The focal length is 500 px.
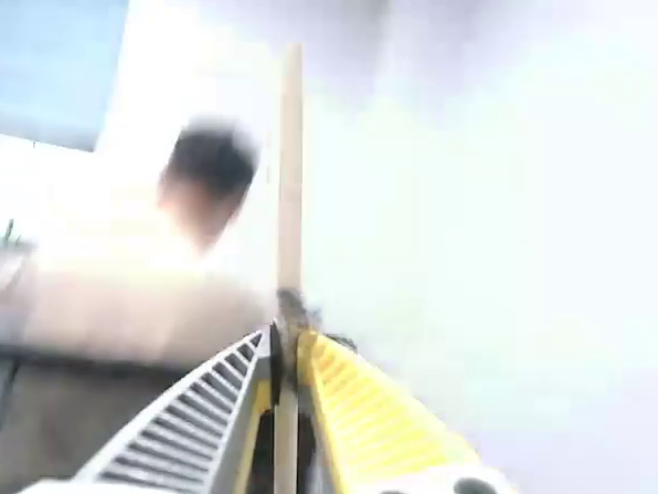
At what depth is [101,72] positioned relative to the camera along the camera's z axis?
2022 millimetres

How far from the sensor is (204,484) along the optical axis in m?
0.078

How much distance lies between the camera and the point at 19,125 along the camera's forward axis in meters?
2.003

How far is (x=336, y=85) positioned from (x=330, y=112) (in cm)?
7.3

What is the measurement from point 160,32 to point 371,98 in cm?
60.0

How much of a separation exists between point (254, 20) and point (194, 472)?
4.774 ft

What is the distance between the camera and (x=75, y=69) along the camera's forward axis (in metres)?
2.030

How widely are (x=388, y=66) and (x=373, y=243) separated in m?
0.477

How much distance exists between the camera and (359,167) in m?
1.365

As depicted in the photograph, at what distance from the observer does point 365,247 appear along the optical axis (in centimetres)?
135.2

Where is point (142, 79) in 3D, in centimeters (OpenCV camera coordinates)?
(-50.0, -45.1, 133.7)

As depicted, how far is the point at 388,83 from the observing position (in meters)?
1.358

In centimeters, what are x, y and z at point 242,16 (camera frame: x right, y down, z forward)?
(-23.7, -62.9, 136.9)

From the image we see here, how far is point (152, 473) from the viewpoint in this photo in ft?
0.261

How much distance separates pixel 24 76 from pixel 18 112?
0.502 feet

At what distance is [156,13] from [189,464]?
4.956ft

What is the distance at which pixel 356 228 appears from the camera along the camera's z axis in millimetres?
1355

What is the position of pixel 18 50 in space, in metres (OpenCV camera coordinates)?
(-1.290, -0.816, 2.044)
